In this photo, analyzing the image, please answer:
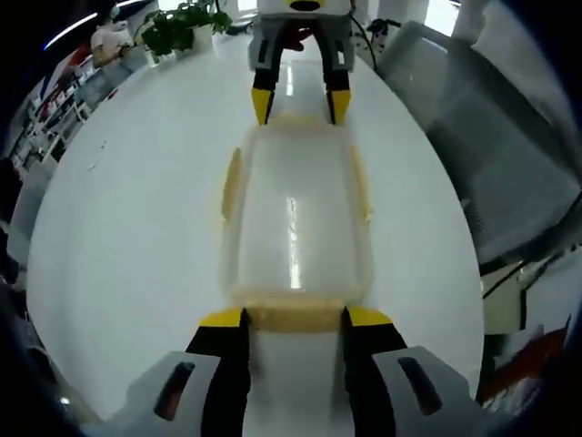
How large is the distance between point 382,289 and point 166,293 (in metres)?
0.18

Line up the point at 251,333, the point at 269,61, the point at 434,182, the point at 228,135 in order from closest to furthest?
the point at 251,333 → the point at 269,61 → the point at 434,182 → the point at 228,135

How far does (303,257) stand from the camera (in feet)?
0.47

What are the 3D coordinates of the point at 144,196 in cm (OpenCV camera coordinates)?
(-17.4, -2.6, 17.0)

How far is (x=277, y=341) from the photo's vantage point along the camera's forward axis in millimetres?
116

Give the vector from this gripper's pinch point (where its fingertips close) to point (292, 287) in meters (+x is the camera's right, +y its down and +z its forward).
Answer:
(0.000, -0.002, 0.009)

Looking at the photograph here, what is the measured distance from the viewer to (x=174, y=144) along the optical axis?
0.20m

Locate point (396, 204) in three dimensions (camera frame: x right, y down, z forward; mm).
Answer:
(93, -14, 161)

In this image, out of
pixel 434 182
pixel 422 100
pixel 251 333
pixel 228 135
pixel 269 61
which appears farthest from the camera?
pixel 422 100

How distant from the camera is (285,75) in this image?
0.28 m

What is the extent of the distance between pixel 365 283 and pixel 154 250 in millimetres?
186

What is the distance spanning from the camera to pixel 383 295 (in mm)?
128

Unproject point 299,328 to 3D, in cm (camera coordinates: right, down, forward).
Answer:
(0.2, 7.2, 11.3)

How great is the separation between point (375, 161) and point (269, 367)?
20.8 centimetres

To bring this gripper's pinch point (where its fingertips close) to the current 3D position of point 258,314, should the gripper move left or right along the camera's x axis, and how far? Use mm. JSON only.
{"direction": "left", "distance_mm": 21}

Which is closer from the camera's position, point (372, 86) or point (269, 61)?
point (269, 61)

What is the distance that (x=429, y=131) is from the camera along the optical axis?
0.758 feet

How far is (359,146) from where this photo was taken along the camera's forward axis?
0.19 metres

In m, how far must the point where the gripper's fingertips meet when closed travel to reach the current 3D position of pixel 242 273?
0.04

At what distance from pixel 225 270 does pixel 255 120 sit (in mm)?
177

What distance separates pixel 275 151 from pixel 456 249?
211mm

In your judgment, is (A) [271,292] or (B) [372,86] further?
(B) [372,86]

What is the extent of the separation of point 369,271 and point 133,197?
0.26m

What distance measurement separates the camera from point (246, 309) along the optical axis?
0.11m

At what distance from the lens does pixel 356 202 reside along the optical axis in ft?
0.53

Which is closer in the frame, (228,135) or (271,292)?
(271,292)

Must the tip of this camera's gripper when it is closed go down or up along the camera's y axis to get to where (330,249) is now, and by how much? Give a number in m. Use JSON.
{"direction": "up", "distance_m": 0.027}
